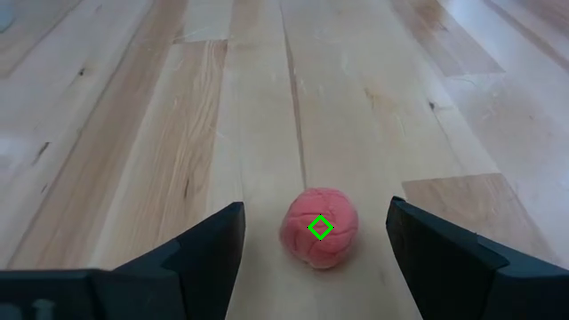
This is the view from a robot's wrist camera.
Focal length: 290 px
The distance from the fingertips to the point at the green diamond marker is 1.2cm.
